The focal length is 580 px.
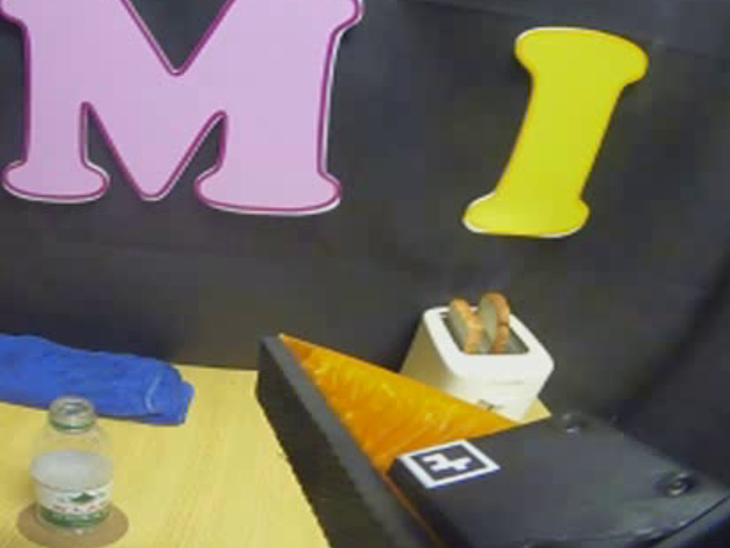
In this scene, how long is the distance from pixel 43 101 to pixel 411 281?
1.691 feet

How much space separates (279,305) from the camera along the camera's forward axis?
2.350 ft

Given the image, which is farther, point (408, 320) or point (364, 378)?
point (408, 320)

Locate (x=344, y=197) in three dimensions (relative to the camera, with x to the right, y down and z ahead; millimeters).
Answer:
(-24, -100, 664)

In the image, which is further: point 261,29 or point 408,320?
point 408,320

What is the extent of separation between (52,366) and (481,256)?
0.59 m

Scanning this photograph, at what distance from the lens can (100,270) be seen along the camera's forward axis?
2.090 feet

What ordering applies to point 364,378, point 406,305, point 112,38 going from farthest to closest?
point 406,305, point 112,38, point 364,378

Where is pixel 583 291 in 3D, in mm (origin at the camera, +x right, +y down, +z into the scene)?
(346, 50, 835)

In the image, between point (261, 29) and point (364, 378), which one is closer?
point (364, 378)

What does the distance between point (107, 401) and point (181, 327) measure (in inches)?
5.76

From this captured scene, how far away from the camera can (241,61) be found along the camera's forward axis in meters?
0.55

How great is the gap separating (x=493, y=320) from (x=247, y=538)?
39.7 centimetres

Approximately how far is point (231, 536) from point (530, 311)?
0.53 metres

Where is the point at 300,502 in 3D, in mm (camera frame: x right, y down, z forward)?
(-42, 284, 580)

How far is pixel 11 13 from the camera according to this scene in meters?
0.46

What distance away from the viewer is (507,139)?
2.276 feet

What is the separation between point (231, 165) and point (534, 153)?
1.276 ft

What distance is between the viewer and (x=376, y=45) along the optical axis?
1.949 feet

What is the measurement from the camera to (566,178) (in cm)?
73.1

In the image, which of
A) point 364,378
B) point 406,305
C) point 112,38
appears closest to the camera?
point 364,378

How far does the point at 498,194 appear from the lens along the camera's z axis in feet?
2.35

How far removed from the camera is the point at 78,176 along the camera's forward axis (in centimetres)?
56.1
